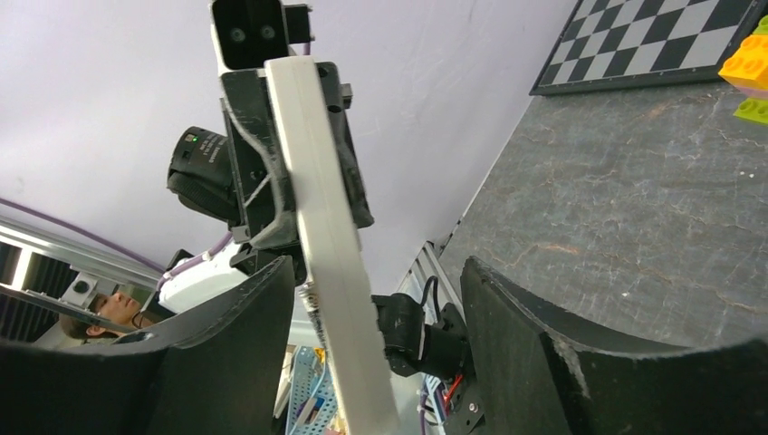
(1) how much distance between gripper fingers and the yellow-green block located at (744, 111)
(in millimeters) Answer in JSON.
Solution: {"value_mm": 349}
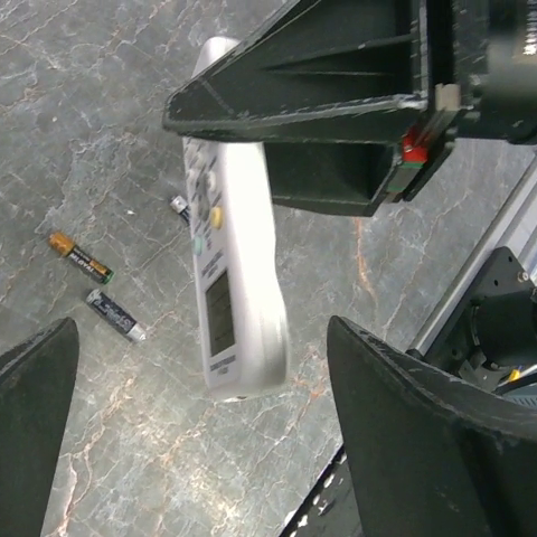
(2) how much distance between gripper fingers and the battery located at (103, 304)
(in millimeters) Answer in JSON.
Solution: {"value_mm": 150}
